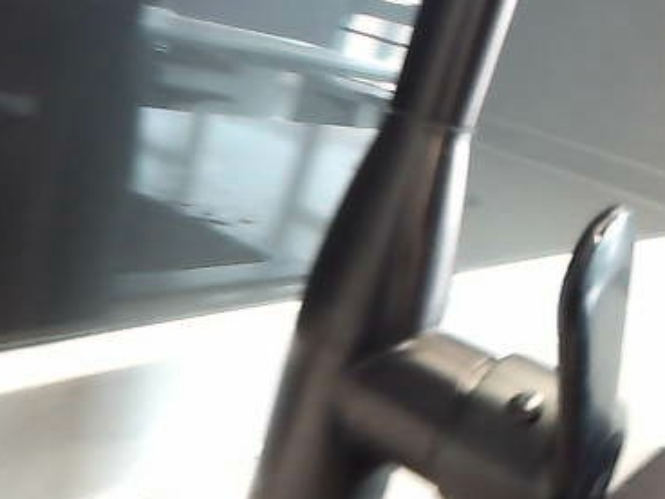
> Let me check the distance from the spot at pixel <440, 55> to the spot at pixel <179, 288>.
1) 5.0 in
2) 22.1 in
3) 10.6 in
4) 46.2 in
1) 5.0 in
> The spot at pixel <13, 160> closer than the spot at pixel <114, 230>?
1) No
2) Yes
2) Yes
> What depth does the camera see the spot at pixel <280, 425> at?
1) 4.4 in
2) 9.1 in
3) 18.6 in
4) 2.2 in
2) 9.1 in
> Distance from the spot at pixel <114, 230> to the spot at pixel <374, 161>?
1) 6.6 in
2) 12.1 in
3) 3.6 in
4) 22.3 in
3) 3.6 in
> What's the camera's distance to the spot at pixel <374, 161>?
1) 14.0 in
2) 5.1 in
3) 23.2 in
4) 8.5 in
4) 8.5 in
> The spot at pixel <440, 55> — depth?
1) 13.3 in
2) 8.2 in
2) 8.2 in
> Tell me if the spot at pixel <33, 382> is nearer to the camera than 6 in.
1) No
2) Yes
1) No
